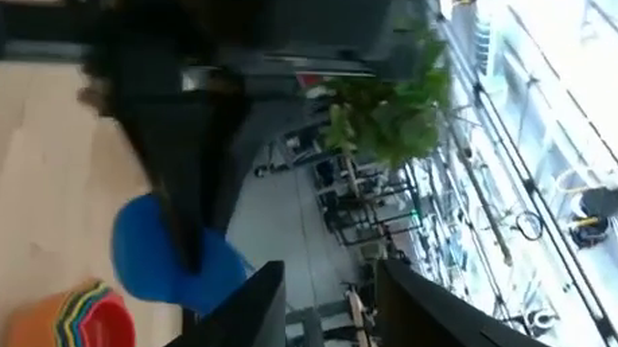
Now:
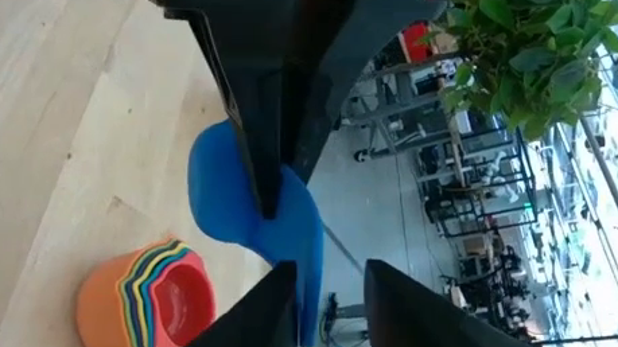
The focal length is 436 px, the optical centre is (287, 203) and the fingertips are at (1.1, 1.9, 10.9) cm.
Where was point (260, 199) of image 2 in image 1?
[186, 259]
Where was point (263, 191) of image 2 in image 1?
[188, 252]
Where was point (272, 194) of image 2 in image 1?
[196, 253]
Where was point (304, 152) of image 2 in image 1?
[220, 212]
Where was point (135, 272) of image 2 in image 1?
[64, 313]
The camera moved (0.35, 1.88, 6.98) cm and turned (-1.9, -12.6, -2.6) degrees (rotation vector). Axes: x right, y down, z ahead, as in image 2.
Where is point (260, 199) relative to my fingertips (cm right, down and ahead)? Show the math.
Match in image 1: (186, 259)
Lens distortion: small
Without the rotation = (186, 259) rotated by (1.9, 12.6, 2.6) degrees = (282, 241)
Disparity in y = 241 − 199 = 42 px
Pixels from centre = 241 − 203 = 38 px
Depth = (focal length × move down − pixels from centre × move ahead) / disparity = (436 × 1.88 − 38 × 6.98) / 42 = (819.68 − 265.24) / 42 = 554.44 / 42 = 13.2 cm
Right of the camera = (x − centre x) × depth / focal length = (260 − 287) × 13.2 / 436 = -0.8 cm
Down from the camera = (y − centre y) × depth / focal length = (199 − 203) × 13.2 / 436 = -0.1 cm
Offset = (right, down, depth) − fingertips = (-0.8, -0.1, 13.2) − (1.1, 1.9, 10.9) = (-1.9, -2.0, 2.3) cm
If I closed now, would that point be between the fingertips? no
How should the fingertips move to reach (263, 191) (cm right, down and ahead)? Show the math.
Match in image 1: (188, 252)
Lens distortion: small
Without the rotation = (188, 252) rotated by (1.9, 12.6, 2.6) degrees = (284, 234)
Disparity in y = 234 − 191 = 43 px
Pixels from centre = 234 − 203 = 31 px
Depth = (focal length × move down − pixels from centre × move ahead) / disparity = (436 × 1.88 − 31 × 6.98) / 43 = (819.68 − 216.38) / 43 = 603.3 / 43 = 14.0 cm
Right of the camera = (x − centre x) × depth / focal length = (263 − 287) × 14.0 / 436 = -0.8 cm
Down from the camera = (y − centre y) × depth / focal length = (191 − 203) × 14.0 / 436 = -0.4 cm
Offset = (right, down, depth) − fingertips = (-0.8, -0.4, 14.0) − (1.1, 1.9, 10.9) = (-1.9, -2.3, 3.1) cm
If I closed now, would that point be between the fingertips? no
